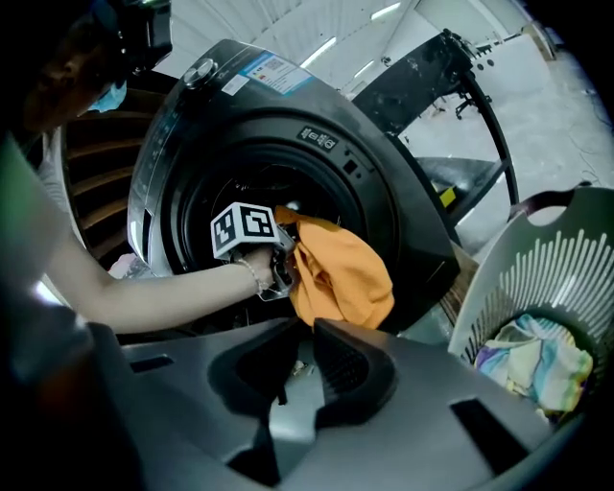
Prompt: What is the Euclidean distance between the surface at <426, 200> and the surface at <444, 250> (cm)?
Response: 14.3 centimetres.

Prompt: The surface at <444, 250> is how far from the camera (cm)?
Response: 26.7 centimetres.

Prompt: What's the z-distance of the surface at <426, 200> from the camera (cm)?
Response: 22.4 centimetres.

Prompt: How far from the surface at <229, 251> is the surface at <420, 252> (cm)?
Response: 35.7 centimetres.

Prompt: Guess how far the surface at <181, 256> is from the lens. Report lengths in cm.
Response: 25.5 centimetres.

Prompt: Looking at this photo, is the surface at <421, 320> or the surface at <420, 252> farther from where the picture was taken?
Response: The surface at <421, 320>.

